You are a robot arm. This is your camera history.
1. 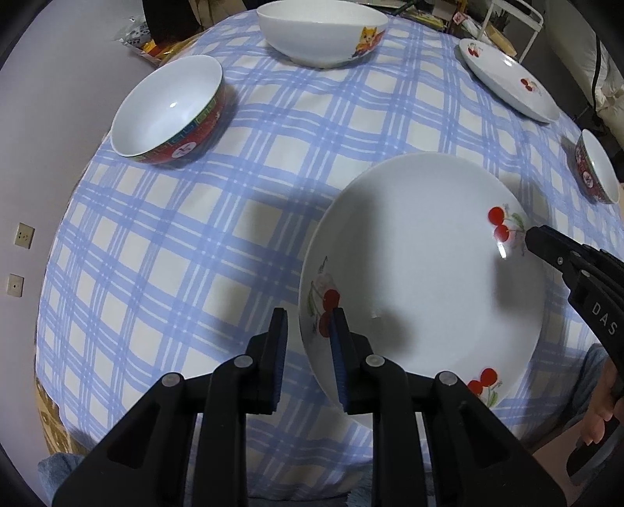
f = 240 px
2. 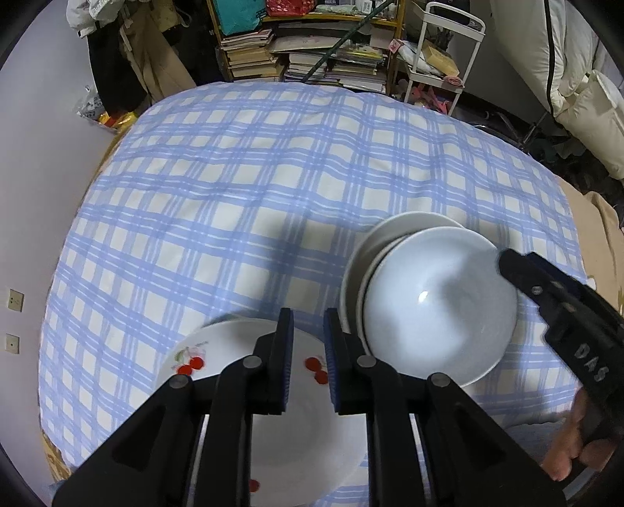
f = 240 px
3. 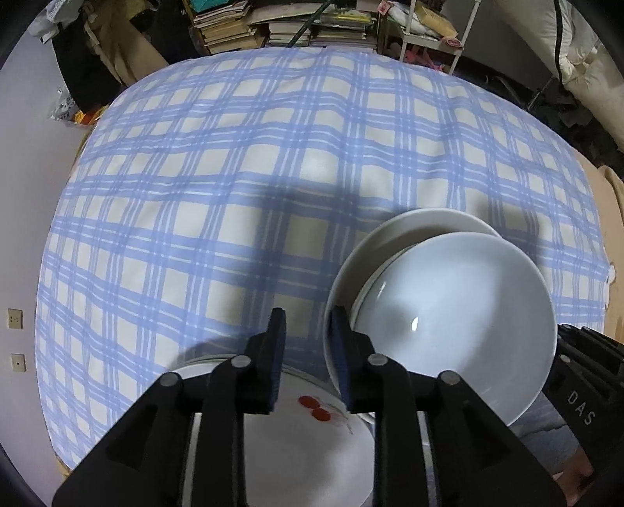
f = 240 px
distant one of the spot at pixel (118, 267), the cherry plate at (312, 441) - The spot at pixel (118, 267)
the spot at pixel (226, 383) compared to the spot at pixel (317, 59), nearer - The spot at pixel (226, 383)
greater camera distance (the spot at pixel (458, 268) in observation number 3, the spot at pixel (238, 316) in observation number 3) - The spot at pixel (238, 316) in observation number 3
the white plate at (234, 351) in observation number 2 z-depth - 18.2 centimetres
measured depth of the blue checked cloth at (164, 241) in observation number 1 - 16.3 centimetres
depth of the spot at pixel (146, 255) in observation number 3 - 17.7 centimetres
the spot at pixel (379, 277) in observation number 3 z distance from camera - 12.1 centimetres
